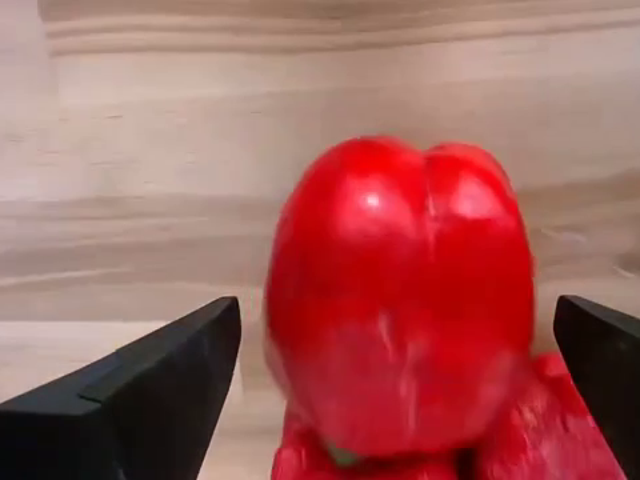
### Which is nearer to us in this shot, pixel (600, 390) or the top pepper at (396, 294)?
Pixel (600, 390) is the nearer one.

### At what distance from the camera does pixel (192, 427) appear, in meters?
It's roughly 0.09 m from the lens.

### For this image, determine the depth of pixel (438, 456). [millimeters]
I'd say 124 mm.

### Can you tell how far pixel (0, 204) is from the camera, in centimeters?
Pixel (0, 204) sits about 19 cm away.

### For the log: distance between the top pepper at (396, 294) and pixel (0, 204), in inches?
About 7 in, straight-line.

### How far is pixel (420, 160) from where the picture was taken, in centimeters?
11 cm.

